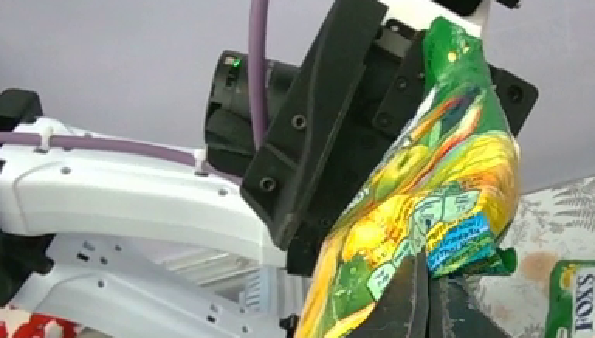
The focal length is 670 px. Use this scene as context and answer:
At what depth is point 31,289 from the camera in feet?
1.634

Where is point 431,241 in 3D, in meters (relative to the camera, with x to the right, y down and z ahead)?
(0.027, 0.015, 0.133)

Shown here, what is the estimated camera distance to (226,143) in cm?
38.4

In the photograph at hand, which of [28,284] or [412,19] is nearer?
[412,19]

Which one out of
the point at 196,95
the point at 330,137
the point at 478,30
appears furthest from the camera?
the point at 196,95

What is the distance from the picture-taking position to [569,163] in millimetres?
821

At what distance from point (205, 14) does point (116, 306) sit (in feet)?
1.083

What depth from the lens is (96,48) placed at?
0.745 m

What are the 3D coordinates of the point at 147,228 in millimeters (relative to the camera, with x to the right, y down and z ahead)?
(-91, 38, 448)

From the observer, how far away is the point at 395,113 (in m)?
0.277

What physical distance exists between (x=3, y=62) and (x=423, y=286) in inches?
28.34

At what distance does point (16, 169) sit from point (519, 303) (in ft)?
1.640

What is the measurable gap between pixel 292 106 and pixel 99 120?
1.834 feet

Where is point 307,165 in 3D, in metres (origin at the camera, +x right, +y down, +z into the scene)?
(0.005, -0.001, 0.259)

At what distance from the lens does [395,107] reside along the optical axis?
0.910 ft

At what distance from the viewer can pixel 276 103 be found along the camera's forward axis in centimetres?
35.7

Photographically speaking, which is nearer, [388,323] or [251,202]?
[388,323]

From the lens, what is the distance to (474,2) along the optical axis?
30.0cm

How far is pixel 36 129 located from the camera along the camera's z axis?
461mm

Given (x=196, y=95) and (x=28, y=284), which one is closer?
(x=28, y=284)

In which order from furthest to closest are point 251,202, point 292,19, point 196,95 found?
point 196,95 → point 292,19 → point 251,202

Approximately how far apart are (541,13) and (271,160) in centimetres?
54.1

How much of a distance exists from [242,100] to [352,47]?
0.363ft
